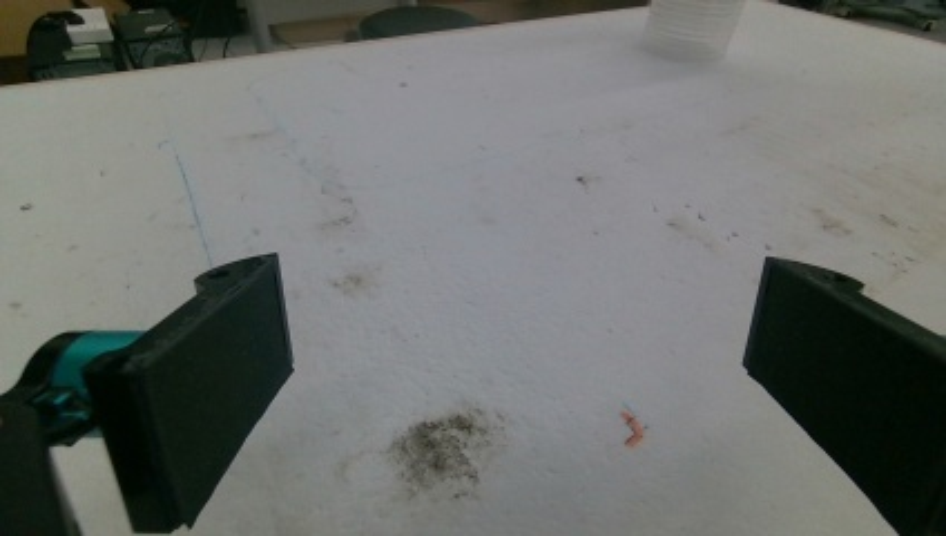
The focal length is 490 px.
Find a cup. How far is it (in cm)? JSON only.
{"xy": [690, 25], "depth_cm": 38.0}
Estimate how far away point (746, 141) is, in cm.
29.1
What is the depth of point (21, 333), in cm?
15.5
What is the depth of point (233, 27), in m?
1.895
